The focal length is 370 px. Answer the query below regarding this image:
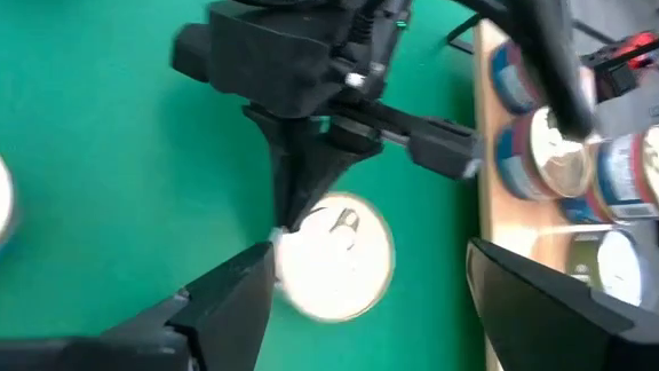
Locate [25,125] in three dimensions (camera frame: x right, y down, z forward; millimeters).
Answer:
(-182, -36, 225)

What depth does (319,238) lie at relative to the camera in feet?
0.825

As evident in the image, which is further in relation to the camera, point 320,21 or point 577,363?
point 320,21

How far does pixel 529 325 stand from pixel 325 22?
0.127 metres

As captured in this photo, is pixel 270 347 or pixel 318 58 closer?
pixel 318 58

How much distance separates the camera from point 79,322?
0.219 metres

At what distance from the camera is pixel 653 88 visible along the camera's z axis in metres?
2.472

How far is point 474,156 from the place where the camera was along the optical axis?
16.3cm

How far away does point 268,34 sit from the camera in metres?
0.138

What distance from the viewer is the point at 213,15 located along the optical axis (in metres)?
0.146

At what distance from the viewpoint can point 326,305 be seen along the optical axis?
0.243 meters

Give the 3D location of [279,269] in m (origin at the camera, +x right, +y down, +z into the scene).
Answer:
(-0.032, 0.054, 0.238)

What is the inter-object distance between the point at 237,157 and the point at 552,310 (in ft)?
0.797

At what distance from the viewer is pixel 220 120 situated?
0.280m

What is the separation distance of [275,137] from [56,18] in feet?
0.554

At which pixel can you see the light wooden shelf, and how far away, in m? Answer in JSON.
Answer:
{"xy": [485, 182], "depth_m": 0.343}

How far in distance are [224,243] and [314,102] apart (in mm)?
154
